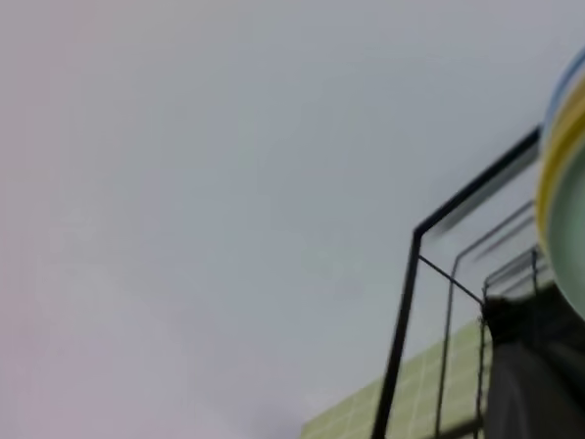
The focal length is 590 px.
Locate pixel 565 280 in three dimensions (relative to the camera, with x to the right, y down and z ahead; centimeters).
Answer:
(16.9, 3.8, 37.2)

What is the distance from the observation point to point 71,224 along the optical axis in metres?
0.733

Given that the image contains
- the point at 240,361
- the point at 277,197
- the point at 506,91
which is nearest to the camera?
the point at 506,91

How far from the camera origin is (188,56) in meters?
0.568

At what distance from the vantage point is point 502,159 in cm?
55.5

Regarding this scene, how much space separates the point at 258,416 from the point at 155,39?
1.908 feet

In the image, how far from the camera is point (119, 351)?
2.830ft

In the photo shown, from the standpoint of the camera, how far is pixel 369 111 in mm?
565

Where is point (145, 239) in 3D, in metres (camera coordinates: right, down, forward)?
(-0.178, 0.024, 0.723)

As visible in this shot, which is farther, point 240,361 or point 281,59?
point 240,361

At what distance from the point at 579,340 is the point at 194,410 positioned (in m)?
0.609

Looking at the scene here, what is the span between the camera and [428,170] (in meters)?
0.590

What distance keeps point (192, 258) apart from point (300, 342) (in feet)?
0.626

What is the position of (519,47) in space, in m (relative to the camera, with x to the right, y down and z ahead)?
(0.187, -0.142, 0.500)

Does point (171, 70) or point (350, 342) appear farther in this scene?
point (350, 342)

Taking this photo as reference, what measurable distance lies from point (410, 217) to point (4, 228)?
0.508m

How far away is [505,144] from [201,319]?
0.450m

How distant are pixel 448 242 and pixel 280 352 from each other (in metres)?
0.305

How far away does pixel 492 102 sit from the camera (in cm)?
53.3

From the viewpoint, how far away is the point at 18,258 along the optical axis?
2.587 ft

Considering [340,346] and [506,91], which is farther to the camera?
[340,346]

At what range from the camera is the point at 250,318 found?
79.2 cm

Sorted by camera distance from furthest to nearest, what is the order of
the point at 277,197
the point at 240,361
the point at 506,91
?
the point at 240,361, the point at 277,197, the point at 506,91
